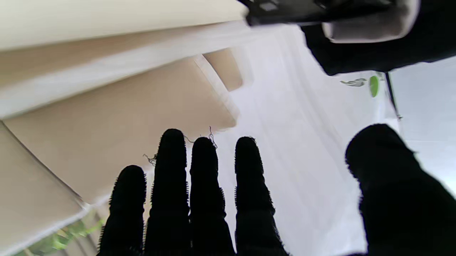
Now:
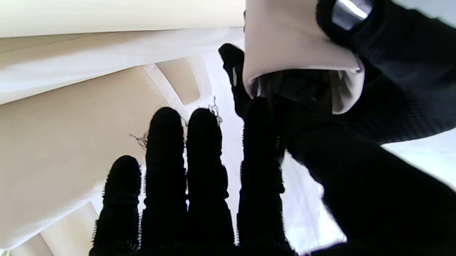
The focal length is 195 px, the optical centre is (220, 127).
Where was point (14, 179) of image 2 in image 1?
[98, 149]
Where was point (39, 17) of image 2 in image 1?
[116, 17]
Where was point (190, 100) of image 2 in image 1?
[234, 87]
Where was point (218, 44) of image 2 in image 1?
[259, 33]
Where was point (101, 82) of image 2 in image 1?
[160, 72]
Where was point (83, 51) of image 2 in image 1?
[145, 46]
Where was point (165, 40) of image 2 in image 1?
[210, 33]
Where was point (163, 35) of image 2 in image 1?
[208, 29]
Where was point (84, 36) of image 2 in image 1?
[146, 33]
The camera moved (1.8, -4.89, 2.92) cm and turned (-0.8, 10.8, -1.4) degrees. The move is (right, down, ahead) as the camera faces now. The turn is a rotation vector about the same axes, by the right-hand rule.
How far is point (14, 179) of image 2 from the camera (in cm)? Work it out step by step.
In image 1: (98, 149)
Lens distortion: too large to triangulate
Depth by eye ≈ 29.9 cm
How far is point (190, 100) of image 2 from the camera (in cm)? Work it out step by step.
In image 1: (234, 87)
Lens distortion: small
Corrected for the turn = (234, 87) rotated by (0.8, -10.8, 1.4) degrees = (198, 84)
Disparity in y = 84 - 100 = -16 px
Pixels from centre = 84 - 127 = -43 px
Depth = (focal length * move down - pixels from centre * move ahead) / disparity = (195 * (-4.89) - (-43) * 2.92) / (-16) = (-953.55 - (-125.56)) / (-16) = -827.99 / (-16) = 51.7 cm
